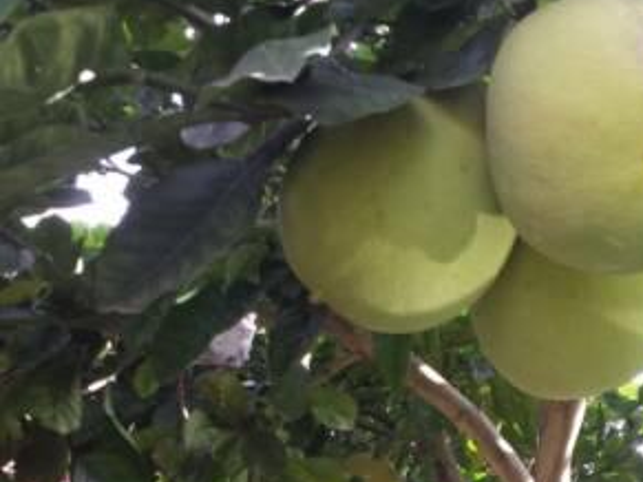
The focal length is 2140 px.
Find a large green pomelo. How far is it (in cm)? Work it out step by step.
Pixel: (396, 215)
Opposite edges: (336, 310), (478, 91)
Size in the image = √((478 − 336)² + (310 − 91)²) = 261 px
Actual size ≈ 16.5 cm
Depth = focal length × actual size ÷ size in the image = 2140 × 16.5 ÷ 261 = 135.3 cm
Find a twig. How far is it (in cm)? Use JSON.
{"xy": [454, 416], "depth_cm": 186.1}
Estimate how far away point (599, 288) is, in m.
1.430
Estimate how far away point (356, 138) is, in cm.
135.5
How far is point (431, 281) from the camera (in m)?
1.364
